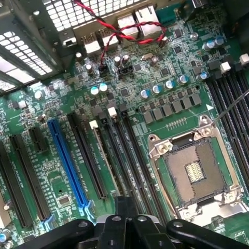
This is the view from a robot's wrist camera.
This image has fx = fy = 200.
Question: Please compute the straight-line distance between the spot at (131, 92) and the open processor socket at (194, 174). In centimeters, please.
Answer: Approximately 10.5 cm

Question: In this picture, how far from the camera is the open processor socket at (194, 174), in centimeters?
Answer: Approximately 21.3 cm

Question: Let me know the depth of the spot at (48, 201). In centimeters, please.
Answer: Approximately 20.2 cm

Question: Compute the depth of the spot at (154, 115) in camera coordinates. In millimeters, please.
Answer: Approximately 206 mm

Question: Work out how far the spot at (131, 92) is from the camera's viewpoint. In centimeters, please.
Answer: Approximately 21.1 cm

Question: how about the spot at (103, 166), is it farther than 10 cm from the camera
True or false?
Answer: True

